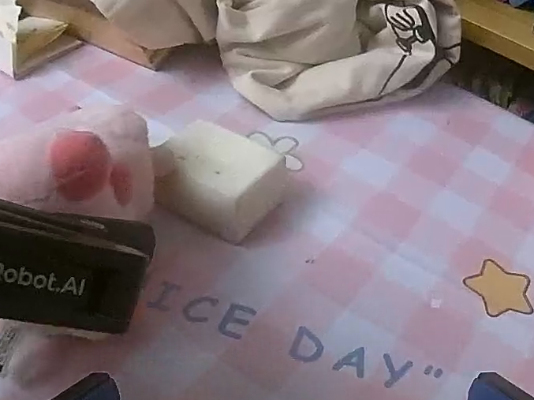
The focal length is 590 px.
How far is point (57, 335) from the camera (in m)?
0.226
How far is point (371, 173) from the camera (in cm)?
31.6
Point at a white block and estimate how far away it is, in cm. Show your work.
Position in the image: (224, 182)
Opposite edges: (195, 223), (239, 135)
Size in pixels = √((239 − 195)² + (223 − 135)²) = 98 px
Actual size ≈ 4.6 cm
Distance from the camera = focal length × actual size ÷ size in pixels = 590 × 4.6 ÷ 98 = 27.7 cm
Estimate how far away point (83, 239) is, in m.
0.126
